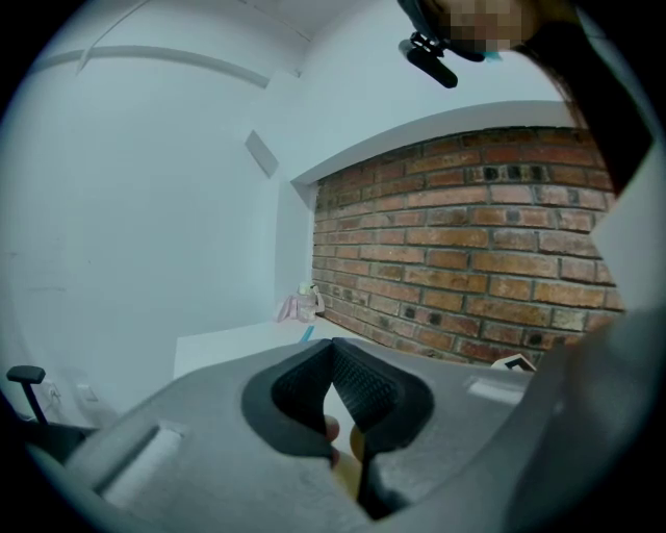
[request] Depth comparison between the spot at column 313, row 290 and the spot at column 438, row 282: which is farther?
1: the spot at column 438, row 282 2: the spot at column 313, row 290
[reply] 2
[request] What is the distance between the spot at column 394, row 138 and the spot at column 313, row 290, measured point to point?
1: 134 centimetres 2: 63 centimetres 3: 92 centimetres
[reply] 2
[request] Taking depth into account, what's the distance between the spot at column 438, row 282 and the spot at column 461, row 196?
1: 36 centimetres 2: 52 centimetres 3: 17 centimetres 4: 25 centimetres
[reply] 4
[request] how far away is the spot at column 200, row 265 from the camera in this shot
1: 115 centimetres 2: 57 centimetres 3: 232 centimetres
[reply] 2
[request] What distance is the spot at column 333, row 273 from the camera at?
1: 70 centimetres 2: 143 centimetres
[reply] 1
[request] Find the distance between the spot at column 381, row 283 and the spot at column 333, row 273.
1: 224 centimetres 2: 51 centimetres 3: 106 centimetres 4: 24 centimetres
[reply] 4
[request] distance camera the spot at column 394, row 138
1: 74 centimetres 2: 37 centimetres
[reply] 2
